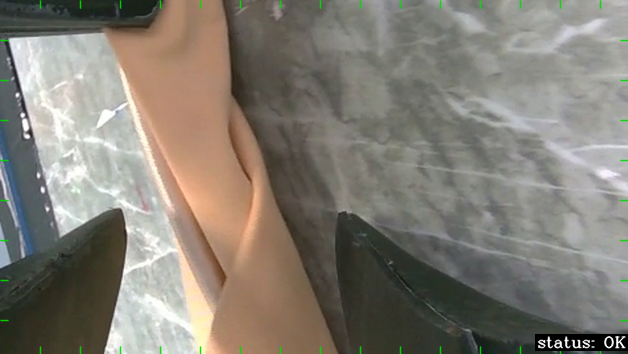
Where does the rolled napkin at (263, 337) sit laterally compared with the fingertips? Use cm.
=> Right 1.0 cm
